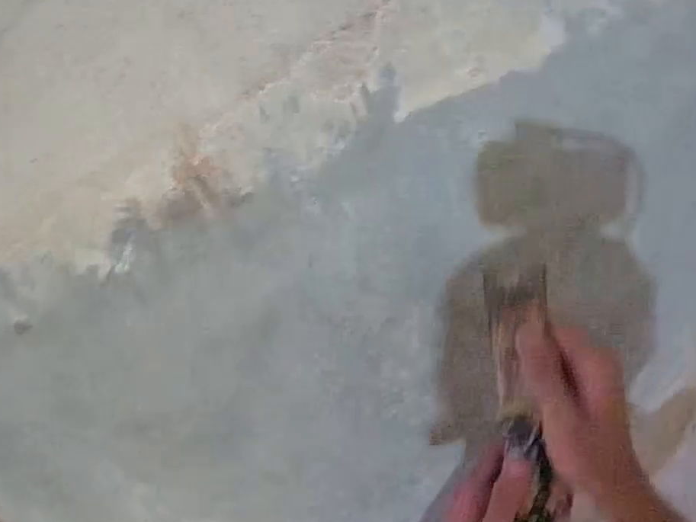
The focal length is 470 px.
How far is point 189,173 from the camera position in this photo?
231mm

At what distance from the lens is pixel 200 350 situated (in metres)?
0.29

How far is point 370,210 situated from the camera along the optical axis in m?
0.28

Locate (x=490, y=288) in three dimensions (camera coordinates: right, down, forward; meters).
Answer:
(0.084, 0.017, 0.268)

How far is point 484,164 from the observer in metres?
0.28

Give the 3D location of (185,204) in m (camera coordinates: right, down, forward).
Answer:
(-0.087, -0.029, 0.238)

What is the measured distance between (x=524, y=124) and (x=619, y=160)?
11.6 cm

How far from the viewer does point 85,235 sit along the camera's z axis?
23.1 cm

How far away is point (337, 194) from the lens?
0.870ft

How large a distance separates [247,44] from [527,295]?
205mm

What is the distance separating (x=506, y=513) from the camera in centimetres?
24.6

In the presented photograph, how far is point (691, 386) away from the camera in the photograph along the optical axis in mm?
577

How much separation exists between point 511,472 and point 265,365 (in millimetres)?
173

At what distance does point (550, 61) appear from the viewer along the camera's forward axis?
0.847 feet

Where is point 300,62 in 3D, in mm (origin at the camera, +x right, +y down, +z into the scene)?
(-26, -100, 222)
